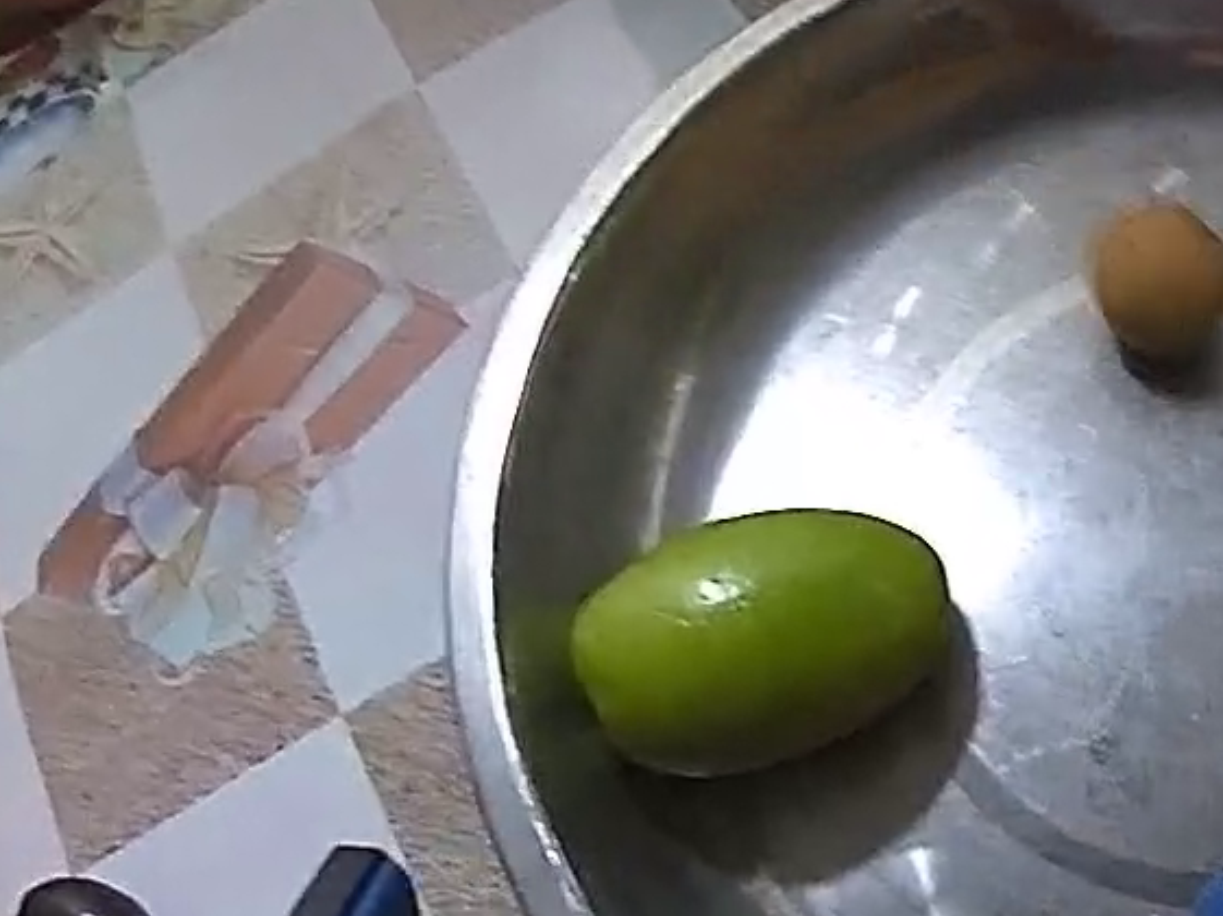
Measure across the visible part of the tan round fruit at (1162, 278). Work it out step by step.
Physical span ~ 2.7 cm
Edges: (1128, 209), (1199, 351)
Span in pixels = sqrt((1199 - 1128)**2 + (351 - 209)**2) = 159 px
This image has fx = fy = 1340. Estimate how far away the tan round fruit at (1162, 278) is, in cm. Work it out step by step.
Depth = focal length * physical span / span in pixels = 1340 * 2.7 / 159 = 22.8 cm
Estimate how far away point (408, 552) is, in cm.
23.5
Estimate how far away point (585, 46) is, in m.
0.274
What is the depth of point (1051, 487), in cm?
22.0
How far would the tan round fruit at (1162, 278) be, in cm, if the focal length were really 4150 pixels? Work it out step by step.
Depth = focal length * physical span / span in pixels = 4150 * 2.7 / 159 = 70.5 cm
